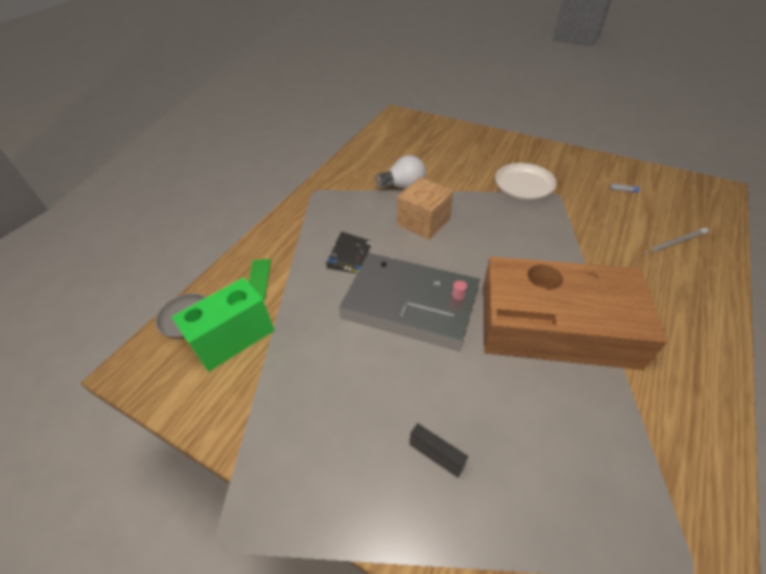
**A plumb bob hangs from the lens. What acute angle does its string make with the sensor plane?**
49 deg.

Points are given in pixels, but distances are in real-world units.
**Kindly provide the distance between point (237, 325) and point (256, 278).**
12.2 centimetres.

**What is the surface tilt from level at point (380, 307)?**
0 deg.

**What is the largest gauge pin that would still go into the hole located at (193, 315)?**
2.1 centimetres.

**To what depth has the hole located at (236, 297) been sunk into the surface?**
1.9 centimetres.

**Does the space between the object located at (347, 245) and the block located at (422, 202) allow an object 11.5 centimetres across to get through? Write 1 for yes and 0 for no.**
0

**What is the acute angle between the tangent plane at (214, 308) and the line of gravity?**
90 deg.

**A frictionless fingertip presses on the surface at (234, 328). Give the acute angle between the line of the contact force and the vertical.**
90 deg.

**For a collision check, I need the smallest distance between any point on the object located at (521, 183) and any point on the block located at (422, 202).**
11.0 centimetres.

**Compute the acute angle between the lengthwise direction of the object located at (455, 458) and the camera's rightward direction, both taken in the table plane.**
36 deg.

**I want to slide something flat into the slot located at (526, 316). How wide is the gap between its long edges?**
1.6 centimetres.

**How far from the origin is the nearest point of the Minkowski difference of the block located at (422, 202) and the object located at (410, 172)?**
2.8 centimetres.

